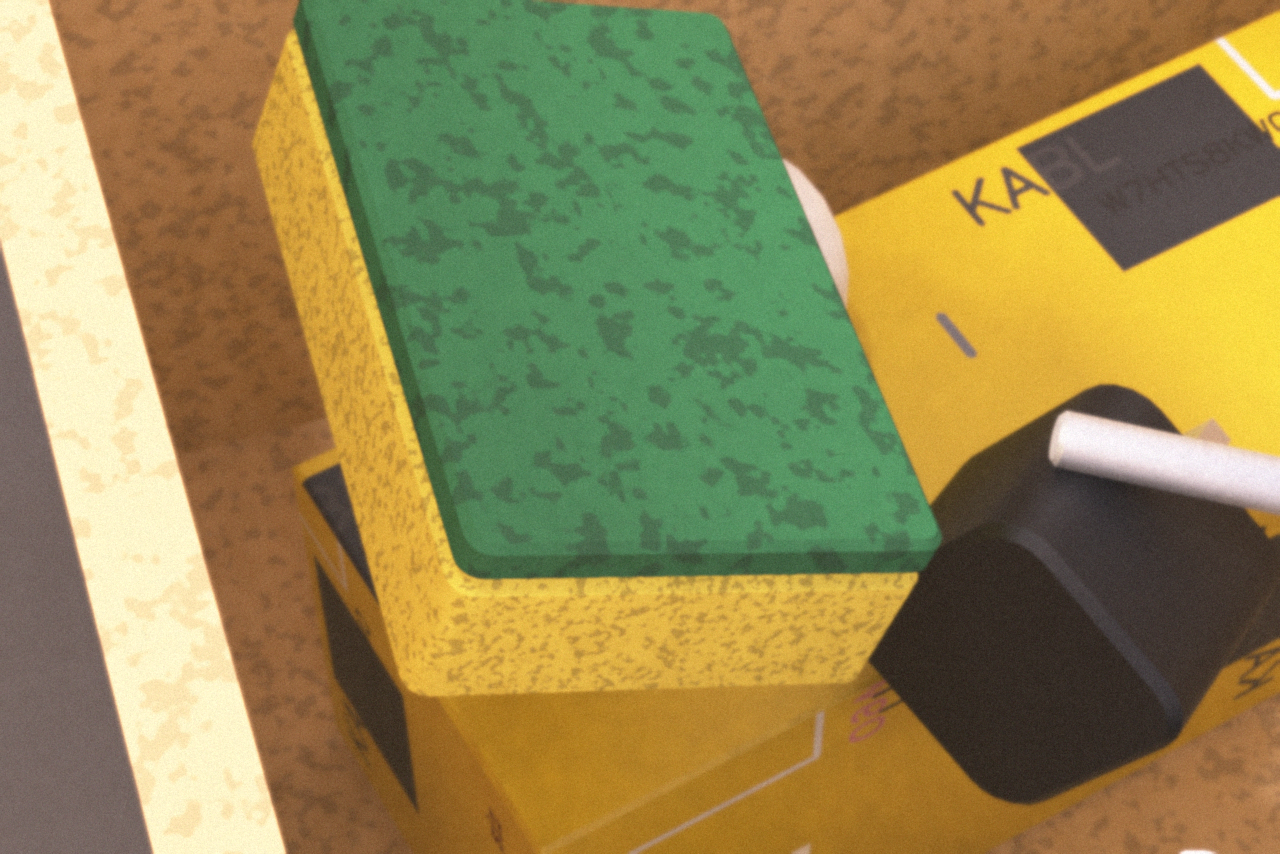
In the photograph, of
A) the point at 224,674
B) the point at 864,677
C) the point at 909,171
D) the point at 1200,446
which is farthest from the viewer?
the point at 909,171

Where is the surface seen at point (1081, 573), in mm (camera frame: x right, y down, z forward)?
(54, 18, 368)

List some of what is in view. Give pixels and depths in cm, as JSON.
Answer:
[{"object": "plug", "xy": [1071, 609], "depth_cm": 36.9}]

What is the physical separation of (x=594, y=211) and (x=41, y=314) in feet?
0.338

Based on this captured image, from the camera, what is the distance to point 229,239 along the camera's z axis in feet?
1.587

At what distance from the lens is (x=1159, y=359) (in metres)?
0.442

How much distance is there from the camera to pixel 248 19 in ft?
1.465

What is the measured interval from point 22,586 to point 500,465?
0.689 ft

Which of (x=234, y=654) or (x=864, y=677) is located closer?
(x=864, y=677)

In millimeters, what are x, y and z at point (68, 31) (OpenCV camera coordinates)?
(-83, -57, 437)

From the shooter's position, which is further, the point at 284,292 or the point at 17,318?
the point at 17,318

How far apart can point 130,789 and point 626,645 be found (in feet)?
0.578

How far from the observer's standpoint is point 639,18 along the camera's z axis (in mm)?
384

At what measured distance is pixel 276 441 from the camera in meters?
0.526

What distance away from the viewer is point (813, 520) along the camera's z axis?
1.095ft

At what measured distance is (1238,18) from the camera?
20.45 inches

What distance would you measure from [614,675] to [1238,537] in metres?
0.094

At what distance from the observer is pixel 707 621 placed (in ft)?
1.105
